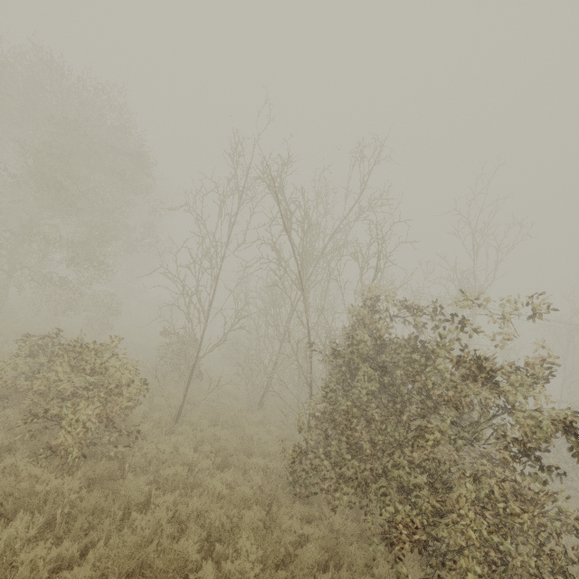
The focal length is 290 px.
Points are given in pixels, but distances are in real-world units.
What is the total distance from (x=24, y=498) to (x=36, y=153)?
14.1 metres

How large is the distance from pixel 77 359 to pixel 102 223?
13.2 meters

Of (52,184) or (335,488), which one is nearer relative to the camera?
(335,488)

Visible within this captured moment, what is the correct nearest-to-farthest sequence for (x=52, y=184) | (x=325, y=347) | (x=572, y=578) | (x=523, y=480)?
(x=572, y=578) → (x=523, y=480) → (x=325, y=347) → (x=52, y=184)

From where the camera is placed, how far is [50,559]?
4.42m

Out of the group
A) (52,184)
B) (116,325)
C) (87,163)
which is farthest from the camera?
(116,325)

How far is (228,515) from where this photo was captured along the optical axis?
607 centimetres

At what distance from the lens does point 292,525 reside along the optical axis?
6566 millimetres

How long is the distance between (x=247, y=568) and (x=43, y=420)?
6099mm

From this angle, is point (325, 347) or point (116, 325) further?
point (116, 325)

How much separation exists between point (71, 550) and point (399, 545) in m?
5.42

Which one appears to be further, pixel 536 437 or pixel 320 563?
pixel 320 563

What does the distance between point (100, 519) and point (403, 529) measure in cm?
568

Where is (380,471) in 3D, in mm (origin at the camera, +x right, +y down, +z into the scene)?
(1850, 3709, 5891)

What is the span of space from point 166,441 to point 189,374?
2.30m

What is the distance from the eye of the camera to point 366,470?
650 centimetres

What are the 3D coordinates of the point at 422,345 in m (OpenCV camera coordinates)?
(3.25, 1.36, 7.10)

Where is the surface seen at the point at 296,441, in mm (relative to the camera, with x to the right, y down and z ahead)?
(262, 5891, 11188)

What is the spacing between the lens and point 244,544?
549cm

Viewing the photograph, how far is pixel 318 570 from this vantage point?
5980 millimetres

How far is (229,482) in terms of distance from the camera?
7.68 m

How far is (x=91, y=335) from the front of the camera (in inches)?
707

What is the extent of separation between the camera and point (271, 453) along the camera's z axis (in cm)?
990
